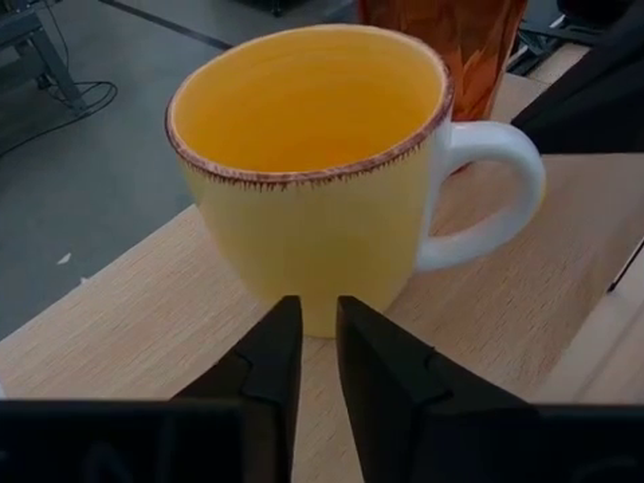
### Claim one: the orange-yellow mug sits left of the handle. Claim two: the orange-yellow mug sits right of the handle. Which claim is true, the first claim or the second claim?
The first claim

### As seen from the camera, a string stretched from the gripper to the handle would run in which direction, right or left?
Right

